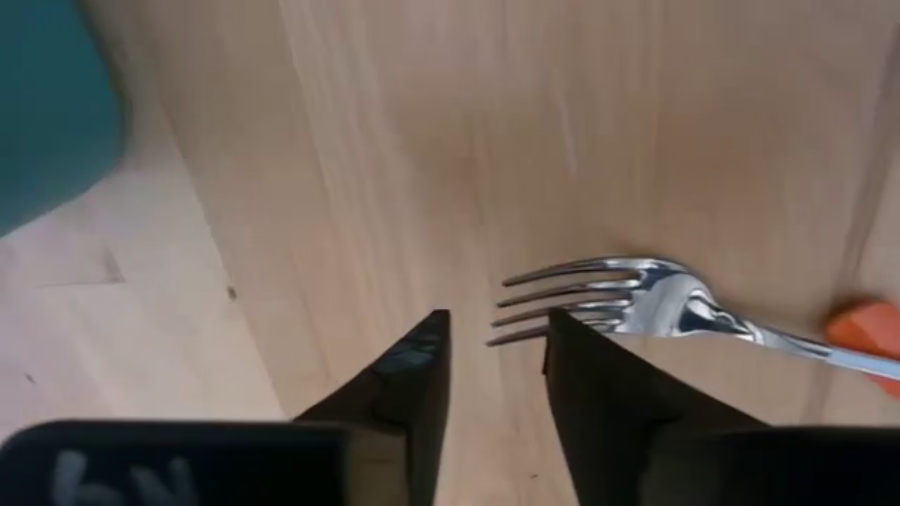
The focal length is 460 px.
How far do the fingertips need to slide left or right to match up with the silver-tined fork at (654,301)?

Should be 0.047 metres to the right.

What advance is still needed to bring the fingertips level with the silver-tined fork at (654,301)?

Looks like 0.020 metres.

